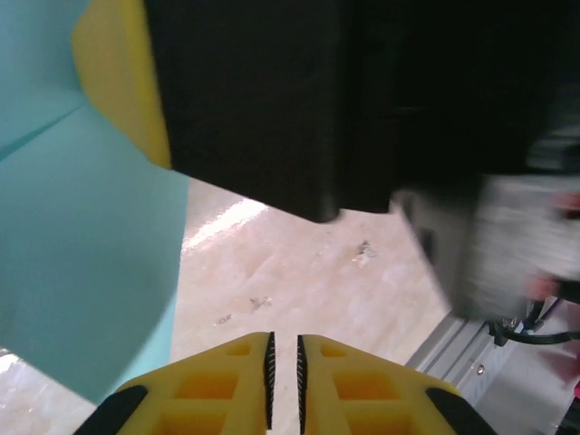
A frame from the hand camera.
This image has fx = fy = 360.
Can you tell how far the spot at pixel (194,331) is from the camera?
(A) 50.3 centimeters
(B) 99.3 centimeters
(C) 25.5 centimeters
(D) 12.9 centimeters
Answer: (D) 12.9 centimeters
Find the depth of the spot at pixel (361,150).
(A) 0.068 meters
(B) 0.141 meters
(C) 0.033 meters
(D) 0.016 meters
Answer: (A) 0.068 meters
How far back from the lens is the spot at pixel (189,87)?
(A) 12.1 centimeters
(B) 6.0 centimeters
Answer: (B) 6.0 centimeters
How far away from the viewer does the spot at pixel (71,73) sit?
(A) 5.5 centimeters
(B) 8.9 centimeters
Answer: (B) 8.9 centimeters
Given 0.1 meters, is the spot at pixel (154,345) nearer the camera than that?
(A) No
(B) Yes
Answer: (A) No
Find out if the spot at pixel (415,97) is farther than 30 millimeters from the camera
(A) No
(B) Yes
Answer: (B) Yes
